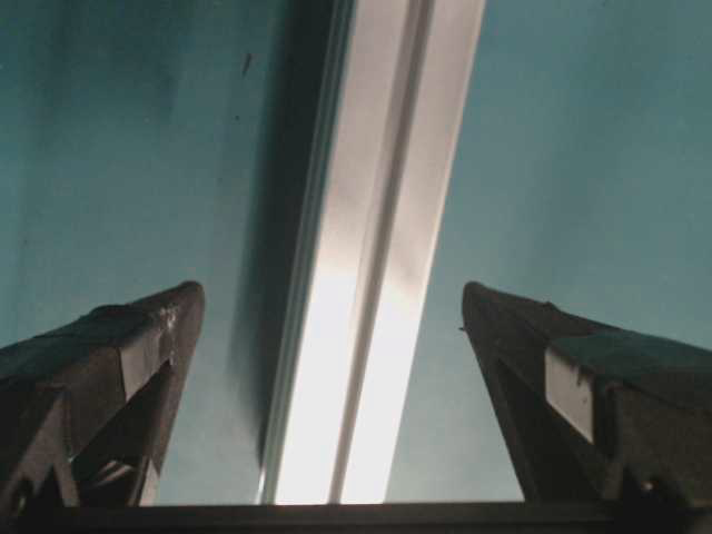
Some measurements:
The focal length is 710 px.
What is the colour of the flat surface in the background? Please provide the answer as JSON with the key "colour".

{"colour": "teal"}

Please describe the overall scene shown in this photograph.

The view looks past the two dark fingers of an open gripper, one on each side of the lower part of the picture. Between them, a long, shiny strip with a groove along its length runs at a slant from the top edge to the bottom. Its lower part is brightly lit, and a dark shadow falls along its left side.

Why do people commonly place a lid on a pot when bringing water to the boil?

A lid traps heat and steam, so the water boils sooner and less energy is used.

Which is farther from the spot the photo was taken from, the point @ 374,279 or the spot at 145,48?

the spot at 145,48

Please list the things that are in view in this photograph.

The photograph shows a long metallic bar with a lengthwise groove, a flat surface beneath it, and two dark gripper fingers.

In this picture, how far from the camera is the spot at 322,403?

approx. 0.186 m

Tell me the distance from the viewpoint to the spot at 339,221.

approx. 0.172 m

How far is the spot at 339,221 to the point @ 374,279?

approx. 0.018 m

